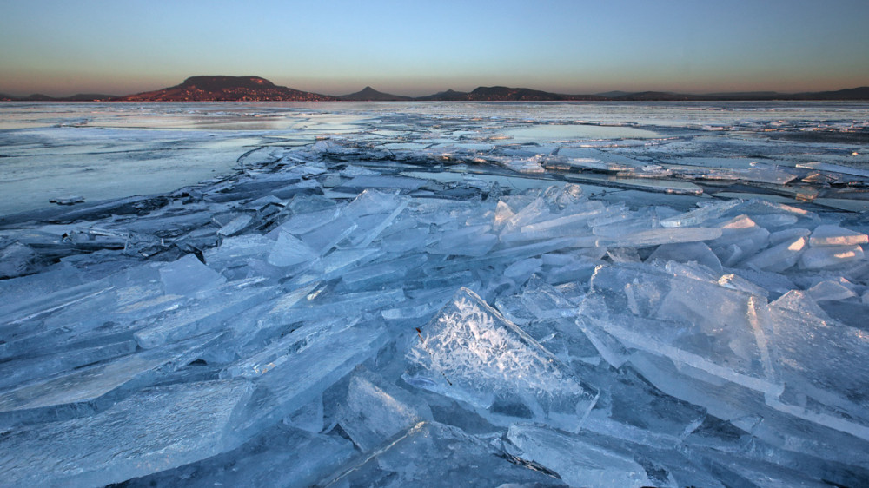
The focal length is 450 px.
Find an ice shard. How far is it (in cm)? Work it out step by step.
Pixel: (494, 366)
Edge pixels: (420, 332), (588, 410)
Size in pixels = sqrt((588 - 420)^2 + (410 - 332)^2) = 185 px
Real size ≈ 45.0 cm
Distance from the camera = focal length * real size / size in pixels = 450 * 45.0 / 185 = 109.5 cm
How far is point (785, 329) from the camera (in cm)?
113.2
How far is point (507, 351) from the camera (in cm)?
108.9
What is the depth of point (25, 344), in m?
1.345
